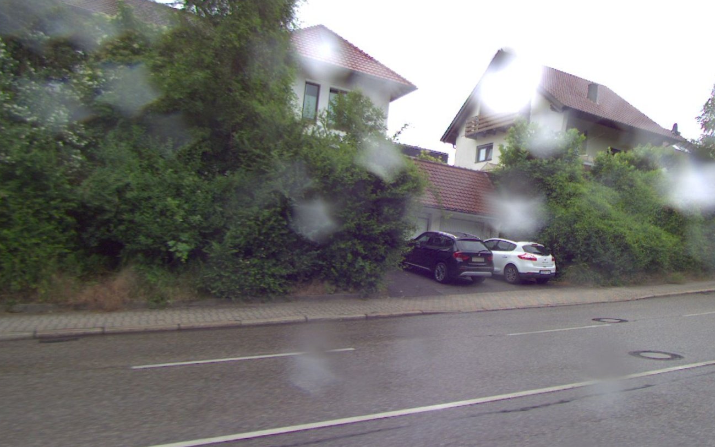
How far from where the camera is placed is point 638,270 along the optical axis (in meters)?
20.1

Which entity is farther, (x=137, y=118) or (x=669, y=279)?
(x=669, y=279)

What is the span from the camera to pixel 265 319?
36.4ft

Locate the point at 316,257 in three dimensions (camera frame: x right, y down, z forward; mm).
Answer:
(-1000, 834, 13894)

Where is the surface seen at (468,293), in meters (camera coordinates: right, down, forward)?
(3.22, 1.94, 15.40)

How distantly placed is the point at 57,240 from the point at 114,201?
1.33 m

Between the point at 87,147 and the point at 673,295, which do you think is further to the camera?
the point at 673,295

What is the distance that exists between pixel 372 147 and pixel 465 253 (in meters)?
5.34

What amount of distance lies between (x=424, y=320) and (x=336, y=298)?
3195 millimetres

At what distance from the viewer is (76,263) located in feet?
39.7

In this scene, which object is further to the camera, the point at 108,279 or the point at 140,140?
the point at 140,140

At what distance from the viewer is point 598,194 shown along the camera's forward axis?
22334 mm

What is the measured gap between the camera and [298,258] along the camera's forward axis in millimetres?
13333

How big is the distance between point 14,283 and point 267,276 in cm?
475

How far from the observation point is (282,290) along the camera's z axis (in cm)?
1332

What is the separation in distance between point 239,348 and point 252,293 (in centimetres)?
123

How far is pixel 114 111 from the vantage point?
13252 mm

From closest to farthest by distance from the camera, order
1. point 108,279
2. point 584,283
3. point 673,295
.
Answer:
point 108,279 → point 673,295 → point 584,283

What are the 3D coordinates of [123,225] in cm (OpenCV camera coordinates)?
(-485, 7, 1211)

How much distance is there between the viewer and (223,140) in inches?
579

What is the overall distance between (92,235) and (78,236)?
1.19 feet

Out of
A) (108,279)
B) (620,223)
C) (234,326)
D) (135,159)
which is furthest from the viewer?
(620,223)

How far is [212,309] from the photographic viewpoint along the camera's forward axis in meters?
11.8
